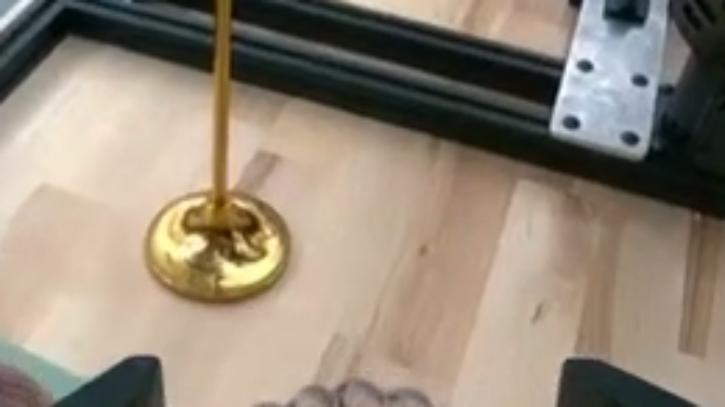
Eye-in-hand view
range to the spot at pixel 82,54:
51 centimeters
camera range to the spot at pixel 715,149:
46 centimeters
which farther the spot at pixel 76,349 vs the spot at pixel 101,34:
the spot at pixel 101,34
